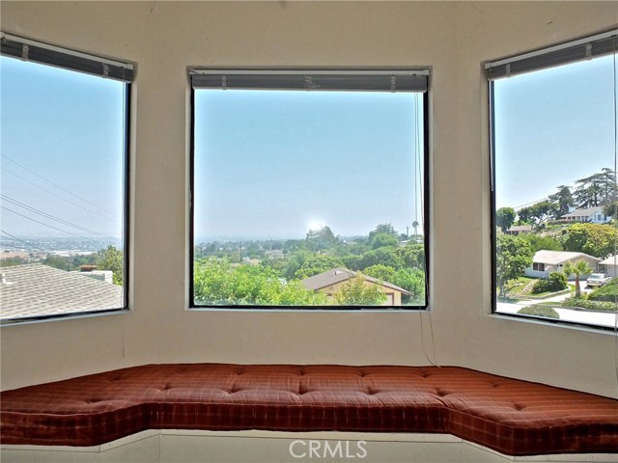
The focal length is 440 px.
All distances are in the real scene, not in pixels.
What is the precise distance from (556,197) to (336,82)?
56.2 inches

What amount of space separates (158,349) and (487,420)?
6.11 feet

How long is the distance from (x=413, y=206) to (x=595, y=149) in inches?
39.2

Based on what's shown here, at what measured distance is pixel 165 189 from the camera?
8.82 feet

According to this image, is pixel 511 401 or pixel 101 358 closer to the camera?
pixel 511 401

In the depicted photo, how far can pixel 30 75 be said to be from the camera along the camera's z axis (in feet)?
7.93

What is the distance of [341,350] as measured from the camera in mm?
2652

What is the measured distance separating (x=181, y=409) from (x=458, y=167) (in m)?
2.02

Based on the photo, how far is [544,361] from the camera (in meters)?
2.34

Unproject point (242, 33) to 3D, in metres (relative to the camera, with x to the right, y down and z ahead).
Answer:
(-0.41, -1.22, 2.70)

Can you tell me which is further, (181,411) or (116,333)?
(116,333)

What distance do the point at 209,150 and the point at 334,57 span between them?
0.98 metres

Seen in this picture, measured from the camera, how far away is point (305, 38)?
8.85 ft

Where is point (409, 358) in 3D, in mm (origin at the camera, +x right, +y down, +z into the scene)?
(608, 765, 2639)

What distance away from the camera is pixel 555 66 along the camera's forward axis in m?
2.38

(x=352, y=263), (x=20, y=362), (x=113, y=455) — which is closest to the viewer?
(x=113, y=455)

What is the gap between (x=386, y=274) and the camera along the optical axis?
9.05 ft

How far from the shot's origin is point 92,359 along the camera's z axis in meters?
2.48

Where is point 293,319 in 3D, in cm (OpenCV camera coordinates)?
(-10, 54, 266)

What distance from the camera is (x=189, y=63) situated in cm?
271

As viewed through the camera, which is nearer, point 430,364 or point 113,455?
point 113,455

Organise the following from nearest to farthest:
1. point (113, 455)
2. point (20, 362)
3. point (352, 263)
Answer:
point (113, 455), point (20, 362), point (352, 263)

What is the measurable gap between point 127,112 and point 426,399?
92.2 inches
